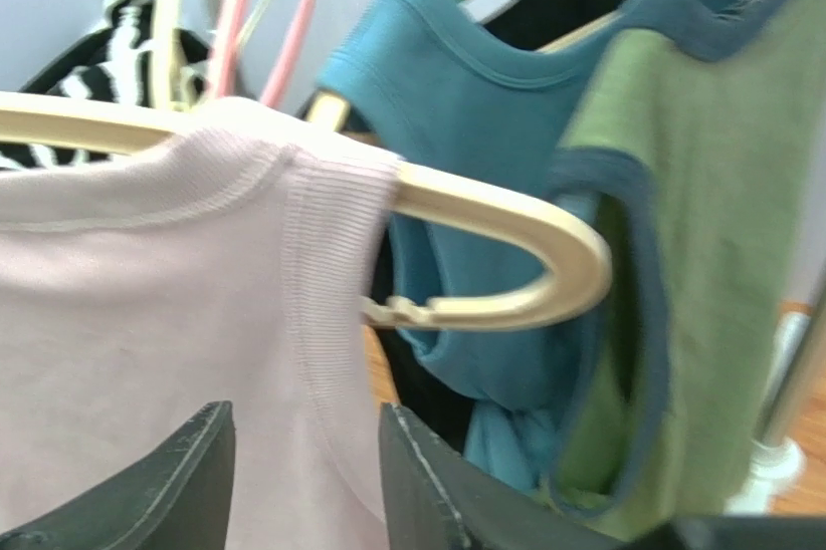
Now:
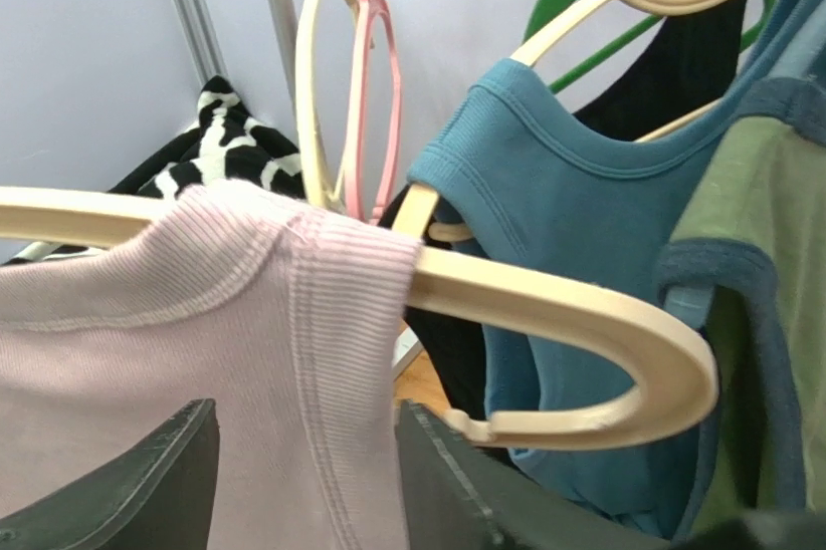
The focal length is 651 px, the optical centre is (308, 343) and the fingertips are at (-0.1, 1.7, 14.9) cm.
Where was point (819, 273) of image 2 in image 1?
[691, 182]
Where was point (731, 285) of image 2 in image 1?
[611, 192]
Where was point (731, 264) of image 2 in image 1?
[611, 172]
